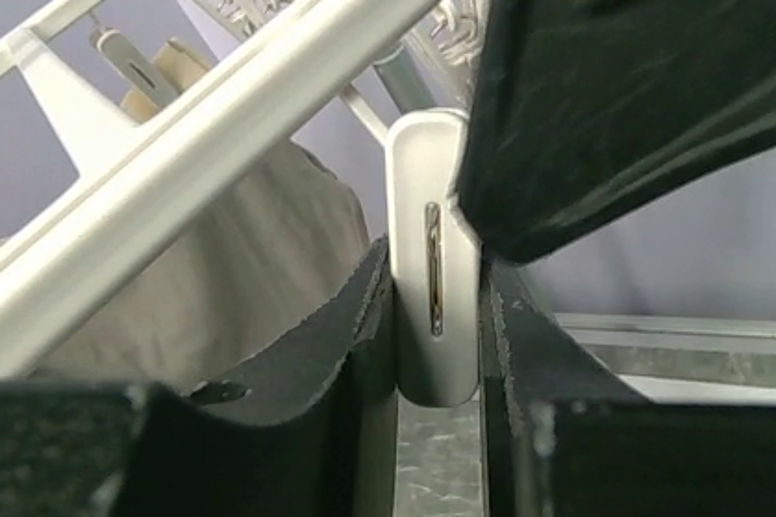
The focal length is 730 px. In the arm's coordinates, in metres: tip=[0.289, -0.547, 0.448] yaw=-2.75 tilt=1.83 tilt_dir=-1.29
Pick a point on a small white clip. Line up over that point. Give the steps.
Small white clip: at (436, 186)
Spot straight below the gripper: (446, 257)
Error right in the image: about 0.012 m
Error up in the image: about -0.020 m (measured parallel to the ground, though from here the point appears above the landing spot)
Image right, in the arm's axes = (cos(yaw), sin(yaw)) = (cos(-2.75), sin(-2.75)) = (-0.924, -0.382)
Image up, in the arm's axes = (-sin(yaw), cos(yaw)) = (0.382, -0.924)
Move = error right * image right + error up * image up = 0.012 * (-0.924, -0.382) + (-0.020) * (0.382, -0.924) = (-0.019, 0.014) m
Goal = tip + move = (0.289, -0.547) + (-0.019, 0.014) = (0.270, -0.533) m
Distance to move = sqrt((-0.019)^2 + 0.014^2) = 0.024 m
Lined up before moving (within 0.02 m)? 0.024 >= 0.02, so no
